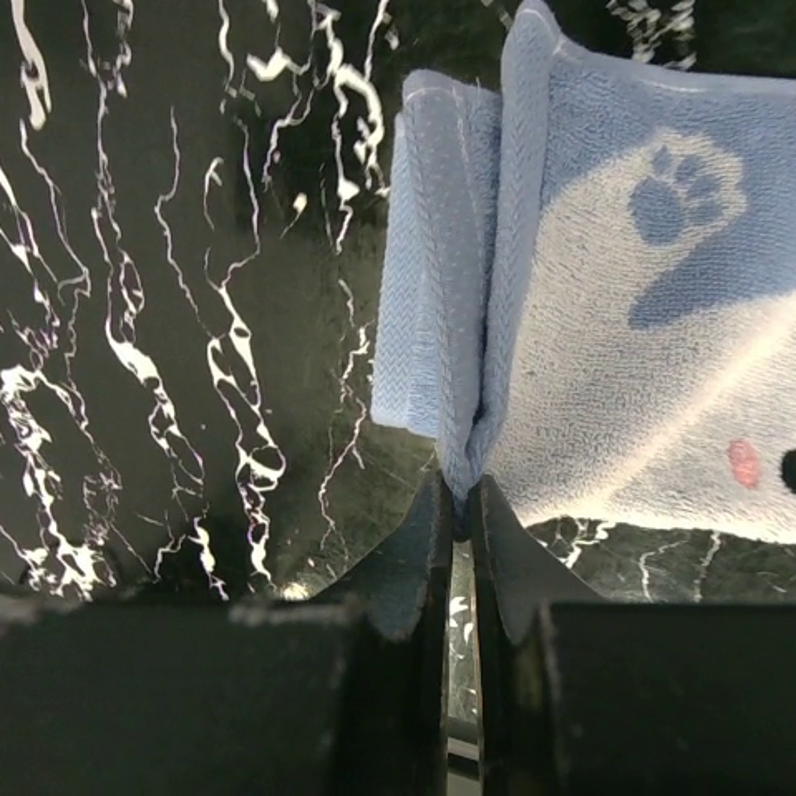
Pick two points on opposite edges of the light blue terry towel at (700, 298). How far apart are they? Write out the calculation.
Actual size ~ 13.5 cm
Edge pixels: (673, 526), (728, 76)
Size in the image = sqrt((728 - 673)**2 + (526 - 76)**2) = 453 px
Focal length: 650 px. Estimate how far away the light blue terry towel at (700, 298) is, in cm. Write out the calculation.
Distance from the camera = focal length * actual size / size in the image = 650 * 13.5 / 453 = 19.4 cm
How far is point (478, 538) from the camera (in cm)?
10.5
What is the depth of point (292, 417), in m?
0.294
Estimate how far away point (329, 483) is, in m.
0.303
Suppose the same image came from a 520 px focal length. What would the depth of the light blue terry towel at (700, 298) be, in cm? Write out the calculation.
Distance from the camera = focal length * actual size / size in the image = 520 * 13.5 / 453 = 15.5 cm
